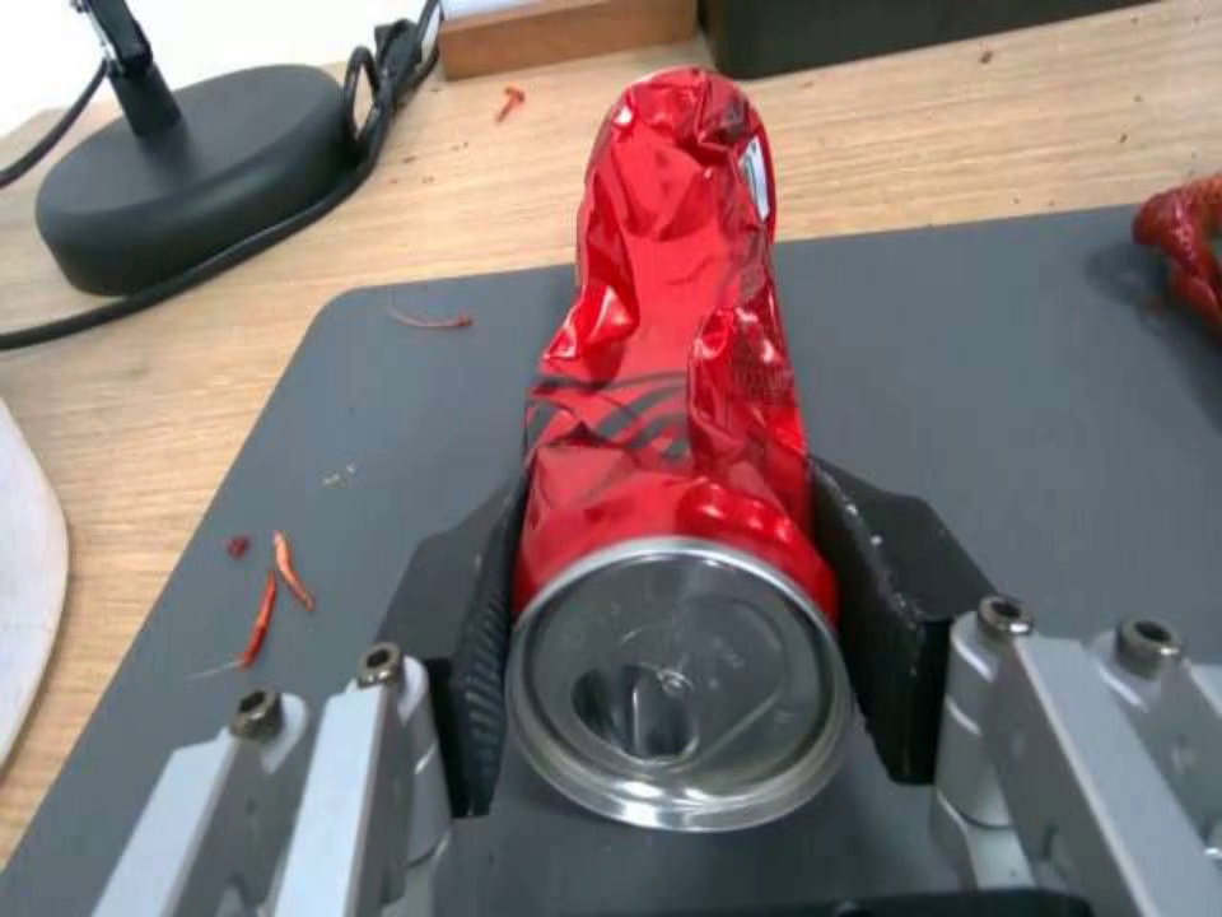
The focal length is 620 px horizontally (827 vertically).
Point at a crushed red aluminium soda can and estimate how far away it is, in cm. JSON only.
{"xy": [681, 702], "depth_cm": 10.3}
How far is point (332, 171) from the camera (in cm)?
32.3
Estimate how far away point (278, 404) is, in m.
0.236
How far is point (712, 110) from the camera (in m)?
0.148
